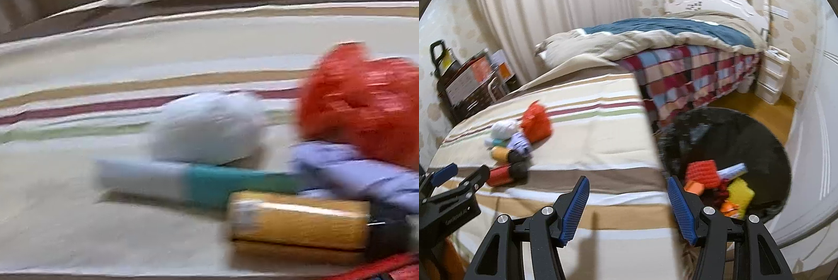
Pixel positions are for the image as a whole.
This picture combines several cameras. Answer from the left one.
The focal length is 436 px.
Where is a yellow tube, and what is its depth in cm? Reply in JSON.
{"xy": [306, 227], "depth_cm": 15.3}
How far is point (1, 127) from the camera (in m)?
0.264
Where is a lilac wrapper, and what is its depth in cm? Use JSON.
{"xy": [376, 180], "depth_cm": 16.1}
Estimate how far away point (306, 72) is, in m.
0.257
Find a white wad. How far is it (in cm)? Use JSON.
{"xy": [207, 127], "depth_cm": 18.3}
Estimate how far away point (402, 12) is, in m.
0.300
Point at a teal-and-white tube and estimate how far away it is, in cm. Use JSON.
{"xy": [185, 182], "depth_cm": 18.4}
